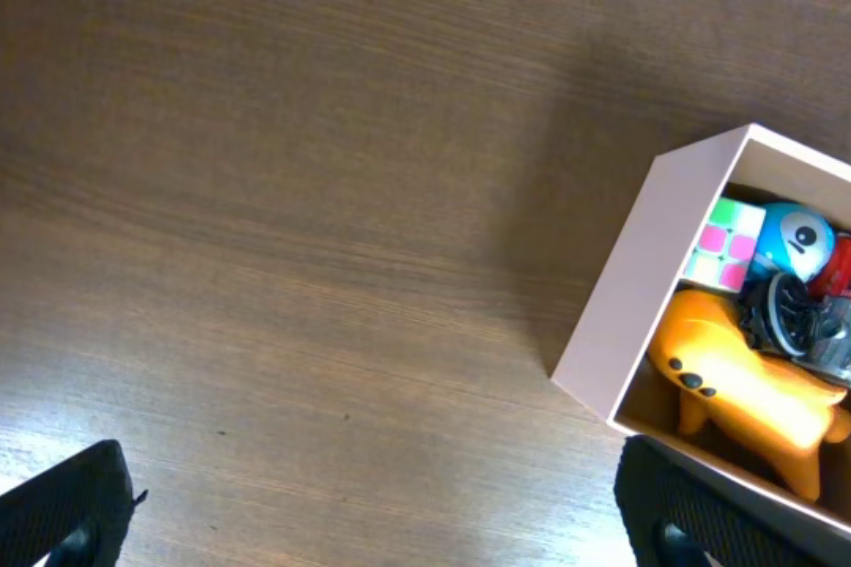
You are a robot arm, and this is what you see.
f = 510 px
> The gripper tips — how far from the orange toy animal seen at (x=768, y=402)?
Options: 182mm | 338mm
338mm
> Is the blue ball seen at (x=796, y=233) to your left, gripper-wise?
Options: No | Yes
No
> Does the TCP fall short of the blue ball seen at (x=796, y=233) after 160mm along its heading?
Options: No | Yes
Yes
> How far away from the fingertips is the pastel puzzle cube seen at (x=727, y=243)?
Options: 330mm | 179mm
330mm
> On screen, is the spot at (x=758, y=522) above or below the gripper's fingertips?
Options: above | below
below
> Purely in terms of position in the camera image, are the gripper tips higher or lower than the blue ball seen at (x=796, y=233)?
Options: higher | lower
lower
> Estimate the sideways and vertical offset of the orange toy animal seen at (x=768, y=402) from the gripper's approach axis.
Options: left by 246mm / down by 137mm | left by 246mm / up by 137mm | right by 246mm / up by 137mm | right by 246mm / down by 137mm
right by 246mm / down by 137mm
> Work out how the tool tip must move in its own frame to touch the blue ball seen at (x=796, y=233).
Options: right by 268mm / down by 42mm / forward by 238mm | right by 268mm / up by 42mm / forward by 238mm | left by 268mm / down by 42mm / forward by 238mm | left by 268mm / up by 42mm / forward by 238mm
right by 268mm / down by 42mm / forward by 238mm
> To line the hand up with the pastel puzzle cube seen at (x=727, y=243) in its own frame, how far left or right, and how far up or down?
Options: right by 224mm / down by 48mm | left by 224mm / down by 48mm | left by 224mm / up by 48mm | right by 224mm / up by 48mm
right by 224mm / down by 48mm
